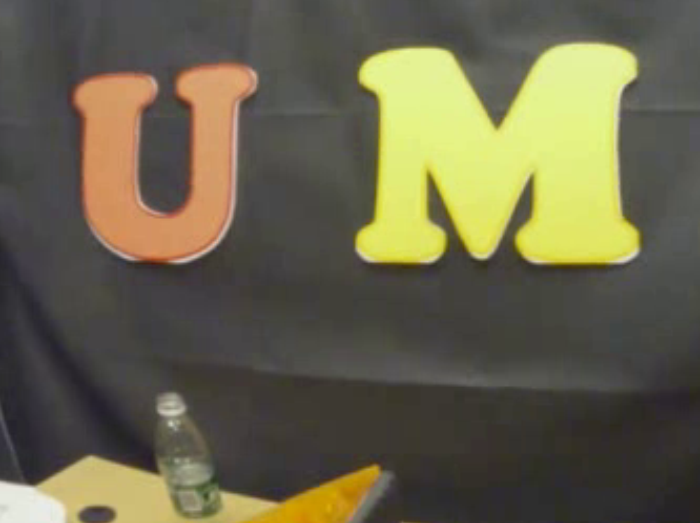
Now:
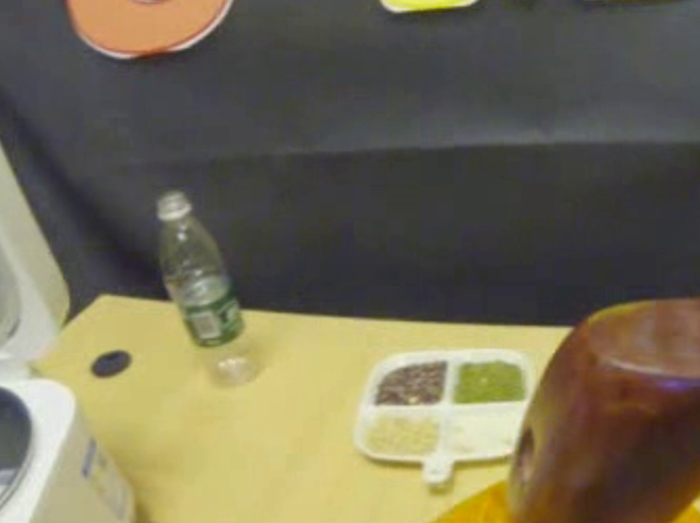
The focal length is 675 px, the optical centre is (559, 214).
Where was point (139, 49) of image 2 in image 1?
[145, 255]
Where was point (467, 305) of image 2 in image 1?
[418, 511]
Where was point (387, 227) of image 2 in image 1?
[351, 441]
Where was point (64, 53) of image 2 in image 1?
[77, 242]
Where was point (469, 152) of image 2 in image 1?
[426, 384]
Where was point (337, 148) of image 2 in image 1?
[312, 369]
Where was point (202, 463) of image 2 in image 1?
out of view
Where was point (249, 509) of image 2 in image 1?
out of view
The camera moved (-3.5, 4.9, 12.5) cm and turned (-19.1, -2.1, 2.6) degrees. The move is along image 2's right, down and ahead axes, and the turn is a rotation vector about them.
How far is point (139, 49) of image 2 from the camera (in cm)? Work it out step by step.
In image 1: (145, 255)
Lens distortion: too large to triangulate
Estimated depth ≈ 71.5 cm
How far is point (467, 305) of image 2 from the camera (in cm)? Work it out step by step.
In image 1: (418, 511)
Lens distortion: too large to triangulate
Estimated depth ≈ 82.7 cm
